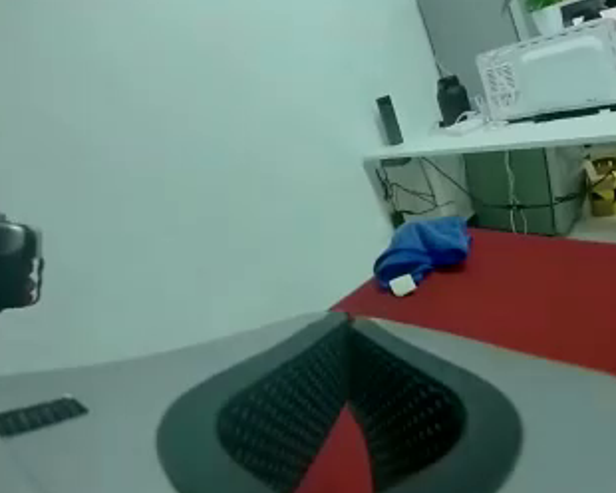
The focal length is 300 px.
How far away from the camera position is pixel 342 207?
1281 mm

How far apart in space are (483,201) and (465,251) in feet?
4.824

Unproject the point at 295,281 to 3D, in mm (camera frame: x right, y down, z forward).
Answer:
(-53, 141, 1250)

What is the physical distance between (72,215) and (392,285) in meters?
0.981

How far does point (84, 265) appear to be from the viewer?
90.2 centimetres

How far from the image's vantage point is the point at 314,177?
119.5 cm

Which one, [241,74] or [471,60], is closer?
[241,74]

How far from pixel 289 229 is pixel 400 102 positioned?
2.722 feet

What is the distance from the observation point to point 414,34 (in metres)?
1.268

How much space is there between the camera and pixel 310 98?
3.650 ft

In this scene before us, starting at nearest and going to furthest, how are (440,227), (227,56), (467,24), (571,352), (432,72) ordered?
(571,352)
(440,227)
(227,56)
(467,24)
(432,72)

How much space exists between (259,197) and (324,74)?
0.583m

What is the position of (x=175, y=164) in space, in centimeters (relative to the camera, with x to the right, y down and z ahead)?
(-45.0, -25.9, 96.2)

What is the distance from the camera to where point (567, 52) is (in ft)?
1.742

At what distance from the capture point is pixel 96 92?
2.615ft

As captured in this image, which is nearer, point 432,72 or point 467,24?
point 467,24

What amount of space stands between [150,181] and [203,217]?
0.216 meters

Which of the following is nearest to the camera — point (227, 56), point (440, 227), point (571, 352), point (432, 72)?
point (571, 352)

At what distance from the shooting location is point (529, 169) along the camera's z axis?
124.1 cm

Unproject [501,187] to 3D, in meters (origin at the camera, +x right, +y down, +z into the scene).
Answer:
(1.055, -0.278, 1.422)

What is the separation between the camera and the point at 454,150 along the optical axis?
2.790 feet

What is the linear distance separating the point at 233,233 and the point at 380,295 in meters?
0.776

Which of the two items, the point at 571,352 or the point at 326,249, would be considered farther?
the point at 326,249
